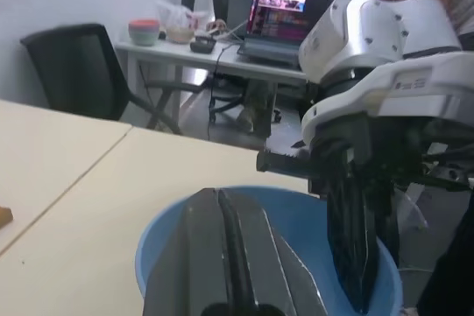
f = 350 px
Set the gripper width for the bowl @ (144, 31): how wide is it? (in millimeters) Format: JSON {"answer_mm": 105}
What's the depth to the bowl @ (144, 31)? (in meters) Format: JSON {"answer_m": 1.203}
